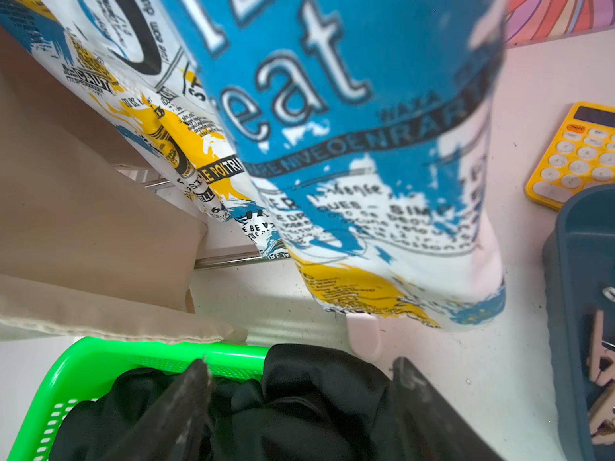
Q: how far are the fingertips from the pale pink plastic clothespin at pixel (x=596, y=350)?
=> 299 millimeters
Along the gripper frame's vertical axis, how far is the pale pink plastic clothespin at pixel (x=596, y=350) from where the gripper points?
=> down 110 millimeters
